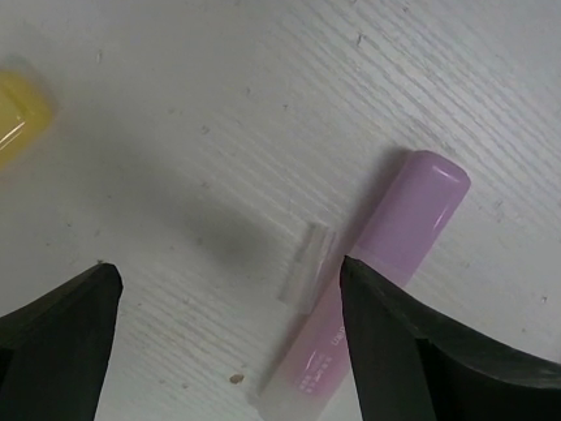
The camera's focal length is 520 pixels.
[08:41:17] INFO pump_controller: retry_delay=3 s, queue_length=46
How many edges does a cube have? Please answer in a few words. Twelve edges
How far do you reckon the table at (x=219, y=7) is from the purple marker at (x=409, y=217)? 9.7 cm.
the depth at the table at (x=219, y=7)? 17.1 cm.
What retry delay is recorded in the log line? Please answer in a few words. 3 s
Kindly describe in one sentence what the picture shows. The picture shows a pink and purple marker-like object beside a small translucent piece on a pale surface, with a yellow object at the left edge and two dark gripper fingers in the foreground.
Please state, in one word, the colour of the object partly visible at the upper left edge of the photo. Yellow
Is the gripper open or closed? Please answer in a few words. The gripper is open.
From the camera's point of view, which is nearer: the purple marker at (x=409, y=217) or the spot at (x=353, y=420)? The purple marker at (x=409, y=217).
